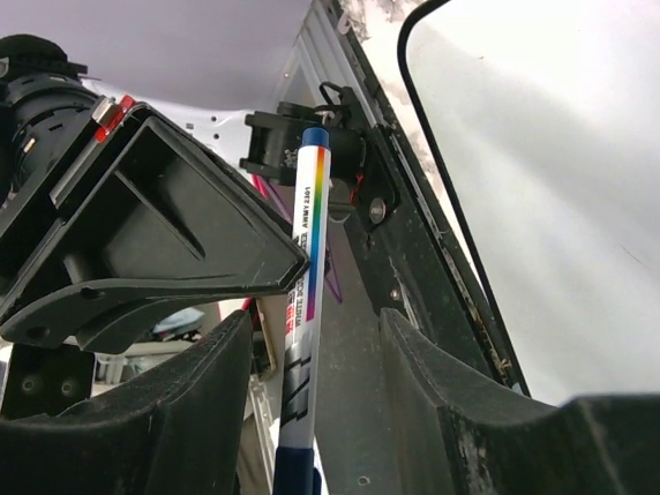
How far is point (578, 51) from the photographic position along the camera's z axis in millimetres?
174

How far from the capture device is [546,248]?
22.9cm

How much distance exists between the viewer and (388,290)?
1.716ft

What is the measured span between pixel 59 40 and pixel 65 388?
611mm

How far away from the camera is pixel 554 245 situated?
22.5 centimetres

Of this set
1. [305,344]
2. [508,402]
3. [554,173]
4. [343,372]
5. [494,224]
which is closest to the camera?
[508,402]

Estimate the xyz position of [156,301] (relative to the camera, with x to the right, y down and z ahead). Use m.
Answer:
(-0.069, 0.022, 0.179)

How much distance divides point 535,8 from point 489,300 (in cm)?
16.4

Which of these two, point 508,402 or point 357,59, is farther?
point 357,59

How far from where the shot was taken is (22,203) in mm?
170

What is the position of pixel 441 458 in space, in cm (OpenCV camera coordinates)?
(1.5, 2.9, 6.1)

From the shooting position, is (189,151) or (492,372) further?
(492,372)

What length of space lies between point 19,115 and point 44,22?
1.697 feet

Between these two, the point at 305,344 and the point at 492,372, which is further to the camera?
the point at 492,372

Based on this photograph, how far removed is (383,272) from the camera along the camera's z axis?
0.533 m

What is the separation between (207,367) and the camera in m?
0.091

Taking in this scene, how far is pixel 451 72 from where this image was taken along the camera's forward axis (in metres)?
0.222

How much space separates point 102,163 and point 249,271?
7.3 cm

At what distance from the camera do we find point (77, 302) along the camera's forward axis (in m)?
0.166

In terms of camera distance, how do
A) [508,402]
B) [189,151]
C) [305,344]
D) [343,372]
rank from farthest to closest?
[343,372] → [189,151] → [305,344] → [508,402]

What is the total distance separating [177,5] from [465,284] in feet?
1.822

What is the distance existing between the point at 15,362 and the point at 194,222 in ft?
0.382

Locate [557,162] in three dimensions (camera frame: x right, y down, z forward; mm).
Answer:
(103, -38, 202)
